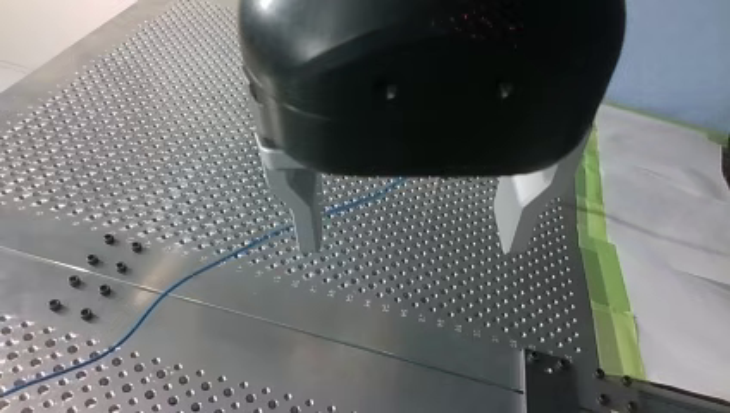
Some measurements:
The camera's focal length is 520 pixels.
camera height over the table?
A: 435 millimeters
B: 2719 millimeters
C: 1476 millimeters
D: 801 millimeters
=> A
